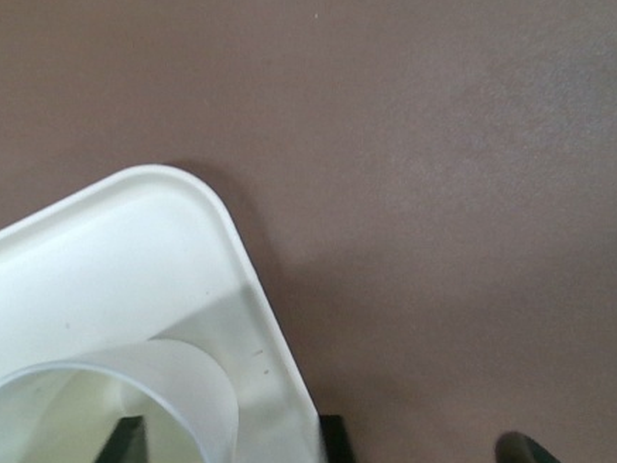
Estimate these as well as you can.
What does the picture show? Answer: It shows the rounded corner of a white tray with a white, cup-like container on it, set on a brown surface, with dark gripper tips at the bottom edge.
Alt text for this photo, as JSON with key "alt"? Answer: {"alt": "Corner of a white tray holding a white round container on a plain brown surface"}
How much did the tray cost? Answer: The photo doesn't show what the tray cost, so I can't tell.
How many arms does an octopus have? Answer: An octopus has eight arms.
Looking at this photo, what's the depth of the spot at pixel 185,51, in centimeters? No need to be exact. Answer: 21 cm
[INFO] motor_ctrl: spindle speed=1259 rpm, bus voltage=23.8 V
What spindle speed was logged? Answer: 1259 rpm
